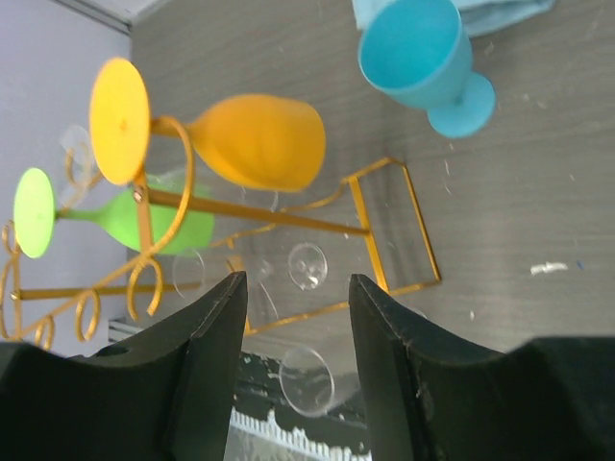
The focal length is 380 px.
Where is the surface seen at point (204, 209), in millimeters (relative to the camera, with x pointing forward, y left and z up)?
(257, 67, 17)

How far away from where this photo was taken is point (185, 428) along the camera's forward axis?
0.073m

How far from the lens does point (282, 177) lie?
1.058 feet

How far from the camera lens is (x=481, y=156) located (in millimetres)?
419

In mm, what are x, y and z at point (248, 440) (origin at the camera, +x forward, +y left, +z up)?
(616, 89, -338)

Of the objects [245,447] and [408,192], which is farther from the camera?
[245,447]

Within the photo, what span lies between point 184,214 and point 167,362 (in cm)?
14.2

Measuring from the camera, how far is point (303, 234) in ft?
1.854

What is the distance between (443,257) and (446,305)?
0.056m

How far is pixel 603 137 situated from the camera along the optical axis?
35.5 cm

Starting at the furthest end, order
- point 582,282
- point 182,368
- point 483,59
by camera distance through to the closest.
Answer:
point 483,59 → point 582,282 → point 182,368

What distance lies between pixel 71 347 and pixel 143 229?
2.552 feet

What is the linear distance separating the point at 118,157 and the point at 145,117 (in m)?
0.039

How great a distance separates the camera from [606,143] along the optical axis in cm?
35.4

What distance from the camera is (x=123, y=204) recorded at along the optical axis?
0.370 metres

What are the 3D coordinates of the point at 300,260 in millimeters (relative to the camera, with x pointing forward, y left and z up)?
(566, 3, -39)

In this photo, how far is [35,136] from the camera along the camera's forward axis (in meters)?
0.780

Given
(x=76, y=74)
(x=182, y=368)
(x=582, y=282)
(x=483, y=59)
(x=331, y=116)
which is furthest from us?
(x=76, y=74)

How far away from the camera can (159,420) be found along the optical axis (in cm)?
6.1

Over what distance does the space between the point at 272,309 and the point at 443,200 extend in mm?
307

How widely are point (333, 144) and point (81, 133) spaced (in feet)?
1.121

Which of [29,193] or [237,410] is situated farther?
[237,410]

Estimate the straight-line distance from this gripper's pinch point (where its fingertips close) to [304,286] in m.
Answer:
0.415

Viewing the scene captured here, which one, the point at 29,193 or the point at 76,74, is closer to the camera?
the point at 29,193

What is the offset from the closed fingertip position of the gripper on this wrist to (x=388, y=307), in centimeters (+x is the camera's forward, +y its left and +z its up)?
(-4.6, -2.6, -0.2)

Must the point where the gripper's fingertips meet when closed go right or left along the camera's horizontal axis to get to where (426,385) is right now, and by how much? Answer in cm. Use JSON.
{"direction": "right", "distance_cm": 2.1}

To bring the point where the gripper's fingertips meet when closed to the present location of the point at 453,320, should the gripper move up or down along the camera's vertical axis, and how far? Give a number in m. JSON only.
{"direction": "down", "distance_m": 0.080}
